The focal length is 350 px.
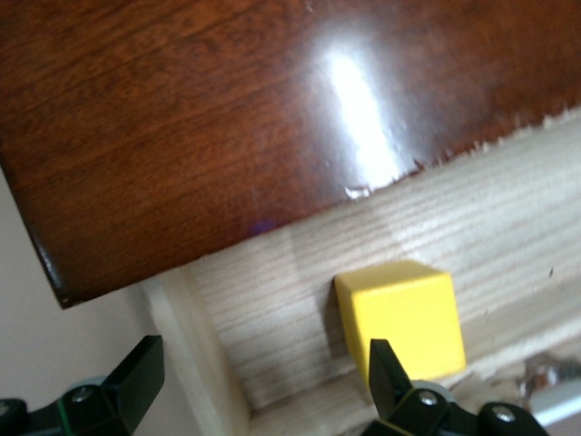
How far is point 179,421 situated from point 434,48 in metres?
0.254

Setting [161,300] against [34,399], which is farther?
[34,399]

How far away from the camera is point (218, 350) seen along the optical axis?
0.199m

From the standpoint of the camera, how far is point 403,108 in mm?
125

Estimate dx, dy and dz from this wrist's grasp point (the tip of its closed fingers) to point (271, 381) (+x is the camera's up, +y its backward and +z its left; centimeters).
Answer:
(-3.9, -4.9, 0.2)

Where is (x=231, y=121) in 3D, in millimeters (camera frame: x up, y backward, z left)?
(34, -122, 21)

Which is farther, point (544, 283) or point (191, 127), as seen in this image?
point (544, 283)

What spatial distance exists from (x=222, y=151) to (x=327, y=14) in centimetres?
6.1

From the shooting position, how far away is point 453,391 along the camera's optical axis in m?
0.181

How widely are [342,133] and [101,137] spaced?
84 millimetres

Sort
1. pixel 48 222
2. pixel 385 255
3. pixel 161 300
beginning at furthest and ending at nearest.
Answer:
1. pixel 385 255
2. pixel 161 300
3. pixel 48 222

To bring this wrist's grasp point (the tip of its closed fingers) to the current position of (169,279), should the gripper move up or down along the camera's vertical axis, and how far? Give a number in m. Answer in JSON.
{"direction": "up", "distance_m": 0.031}

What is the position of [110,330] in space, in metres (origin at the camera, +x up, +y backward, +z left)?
(-0.071, -0.224, 0.117)

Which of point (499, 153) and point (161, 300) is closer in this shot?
point (161, 300)

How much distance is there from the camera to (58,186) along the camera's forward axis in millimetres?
120

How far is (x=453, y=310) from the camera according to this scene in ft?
0.559

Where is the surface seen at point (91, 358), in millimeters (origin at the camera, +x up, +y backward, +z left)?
(-89, -223, 129)

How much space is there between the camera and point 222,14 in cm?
12.1

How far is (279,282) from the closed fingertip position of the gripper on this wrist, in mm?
53

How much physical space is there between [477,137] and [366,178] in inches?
1.71

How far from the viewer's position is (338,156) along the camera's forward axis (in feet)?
0.407

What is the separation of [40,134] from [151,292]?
75 millimetres

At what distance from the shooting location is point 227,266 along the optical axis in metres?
0.209

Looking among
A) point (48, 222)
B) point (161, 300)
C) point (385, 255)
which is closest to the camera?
point (48, 222)

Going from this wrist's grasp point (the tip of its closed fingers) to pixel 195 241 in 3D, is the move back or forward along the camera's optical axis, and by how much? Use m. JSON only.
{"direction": "back", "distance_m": 0.042}

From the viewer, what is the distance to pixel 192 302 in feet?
0.615

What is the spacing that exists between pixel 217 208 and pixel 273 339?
0.119 meters
